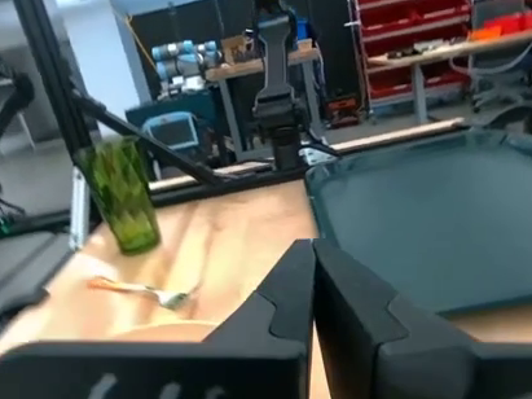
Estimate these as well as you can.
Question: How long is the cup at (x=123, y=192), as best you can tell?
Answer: 156mm

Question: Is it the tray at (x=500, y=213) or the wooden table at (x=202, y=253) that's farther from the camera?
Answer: the wooden table

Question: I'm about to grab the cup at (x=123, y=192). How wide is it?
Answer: 73mm

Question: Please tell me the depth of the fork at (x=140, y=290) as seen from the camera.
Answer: 477mm

